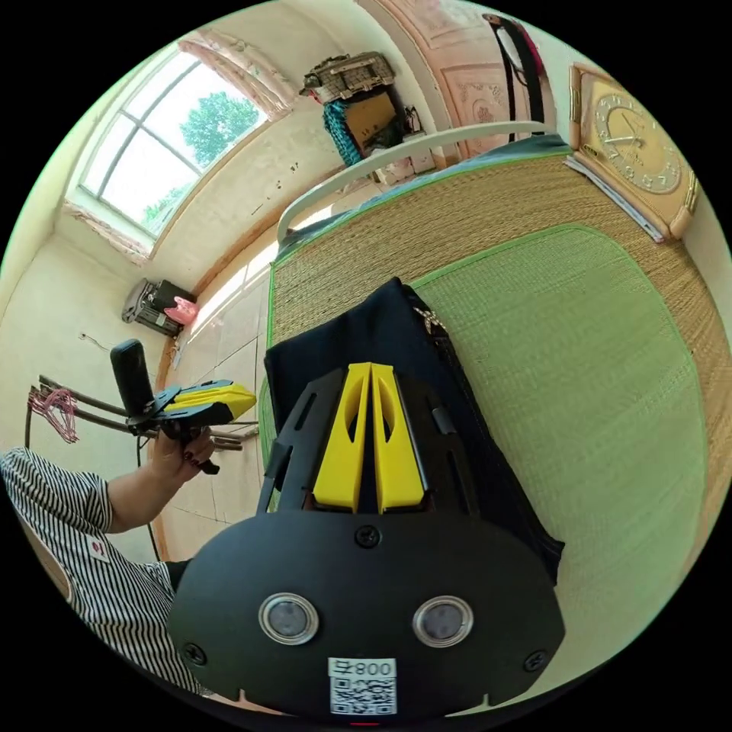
> Need the farther of the spot at pixel column 201, row 303 and the spot at pixel column 519, row 366 from the camera.
1. the spot at pixel column 201, row 303 2. the spot at pixel column 519, row 366
1.
> What distance is the spot at pixel column 511, row 386 from the camera at?
1. 0.32 metres 2. 0.21 metres 3. 0.49 metres 4. 0.75 metres
2.
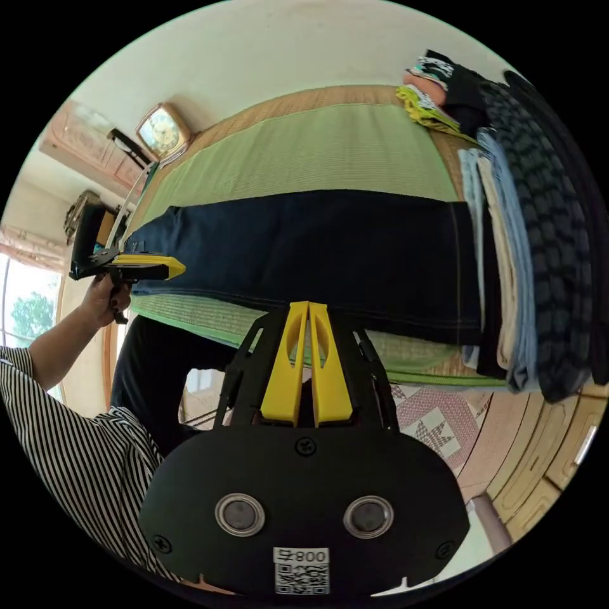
> Need the farther of the spot at pixel column 386, row 280 and the spot at pixel column 151, row 346 from the camera.
1. the spot at pixel column 151, row 346 2. the spot at pixel column 386, row 280
1.
> What distance is the spot at pixel column 388, row 366 from the camera at?
1. 0.18 metres 2. 0.09 metres
1.
